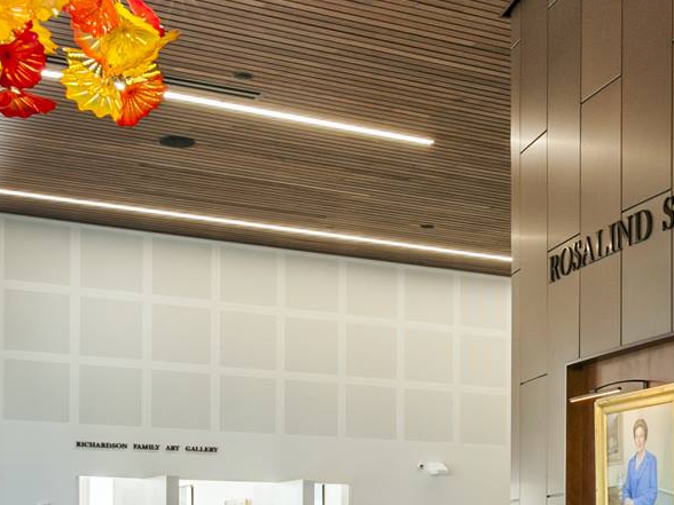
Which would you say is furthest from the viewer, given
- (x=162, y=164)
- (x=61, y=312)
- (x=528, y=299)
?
(x=61, y=312)

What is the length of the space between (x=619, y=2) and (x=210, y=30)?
3951 millimetres

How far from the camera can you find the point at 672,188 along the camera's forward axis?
8.71 meters

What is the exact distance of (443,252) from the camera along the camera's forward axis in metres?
21.7

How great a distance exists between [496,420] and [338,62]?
10986 millimetres

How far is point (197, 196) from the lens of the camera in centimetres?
1839

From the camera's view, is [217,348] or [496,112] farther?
[217,348]

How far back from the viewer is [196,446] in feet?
67.7

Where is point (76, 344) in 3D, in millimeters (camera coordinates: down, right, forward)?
(1134, -3228, 20092)

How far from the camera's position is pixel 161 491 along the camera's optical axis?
2137cm

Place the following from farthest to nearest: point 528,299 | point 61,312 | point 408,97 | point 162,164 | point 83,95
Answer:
point 61,312, point 162,164, point 408,97, point 528,299, point 83,95

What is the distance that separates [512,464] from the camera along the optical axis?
11.1 meters

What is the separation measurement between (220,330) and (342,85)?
781 cm

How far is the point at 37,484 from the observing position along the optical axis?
19.6 m

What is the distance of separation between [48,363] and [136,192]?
9.60 feet

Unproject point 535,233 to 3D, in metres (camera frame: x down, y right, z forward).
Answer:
(-0.14, 1.41, 10.85)

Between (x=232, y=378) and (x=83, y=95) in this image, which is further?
(x=232, y=378)

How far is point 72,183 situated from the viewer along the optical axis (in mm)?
17916

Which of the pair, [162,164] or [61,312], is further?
[61,312]

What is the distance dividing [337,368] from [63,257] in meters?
4.14

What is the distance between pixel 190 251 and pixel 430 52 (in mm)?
8649

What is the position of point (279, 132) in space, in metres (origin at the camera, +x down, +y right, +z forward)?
(-1.20, -0.56, 15.42)

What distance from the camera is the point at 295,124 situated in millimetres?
15135
